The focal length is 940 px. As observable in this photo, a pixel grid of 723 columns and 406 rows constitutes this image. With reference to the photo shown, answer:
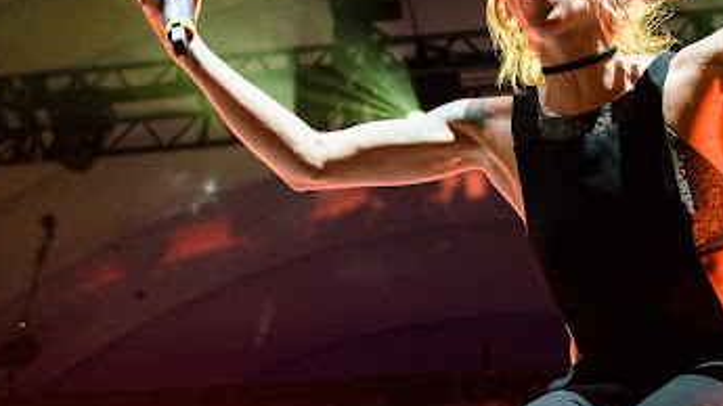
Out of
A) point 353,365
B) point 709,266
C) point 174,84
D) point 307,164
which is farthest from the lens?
point 353,365

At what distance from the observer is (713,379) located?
127 cm

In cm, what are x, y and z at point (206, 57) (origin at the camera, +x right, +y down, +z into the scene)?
(-29, -28, 179)

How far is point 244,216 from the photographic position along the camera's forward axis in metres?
12.6

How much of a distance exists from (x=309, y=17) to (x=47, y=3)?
9.16ft

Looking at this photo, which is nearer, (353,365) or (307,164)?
(307,164)

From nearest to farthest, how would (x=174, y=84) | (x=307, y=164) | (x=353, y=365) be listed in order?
(x=307, y=164) → (x=174, y=84) → (x=353, y=365)

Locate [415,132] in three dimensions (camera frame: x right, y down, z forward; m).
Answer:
(0.11, -0.14, 1.85)

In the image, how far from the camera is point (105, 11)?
1036 centimetres

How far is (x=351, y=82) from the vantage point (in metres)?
8.46

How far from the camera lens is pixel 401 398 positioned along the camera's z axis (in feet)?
37.6

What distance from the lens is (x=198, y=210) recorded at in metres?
12.5

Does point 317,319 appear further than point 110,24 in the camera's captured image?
Yes

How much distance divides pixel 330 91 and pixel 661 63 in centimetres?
714

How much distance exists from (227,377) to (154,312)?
57.8 inches

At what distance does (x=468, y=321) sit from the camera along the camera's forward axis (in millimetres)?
14114

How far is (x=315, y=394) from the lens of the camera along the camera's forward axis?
11760 millimetres

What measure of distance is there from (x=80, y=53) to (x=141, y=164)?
1584 millimetres

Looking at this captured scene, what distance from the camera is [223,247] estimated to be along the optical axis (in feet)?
42.4

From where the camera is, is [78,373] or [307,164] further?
[78,373]

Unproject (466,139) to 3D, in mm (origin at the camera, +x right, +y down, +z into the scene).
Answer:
(207, -126, 1838)

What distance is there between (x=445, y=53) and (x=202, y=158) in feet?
14.0

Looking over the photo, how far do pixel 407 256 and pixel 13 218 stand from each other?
17.3 ft
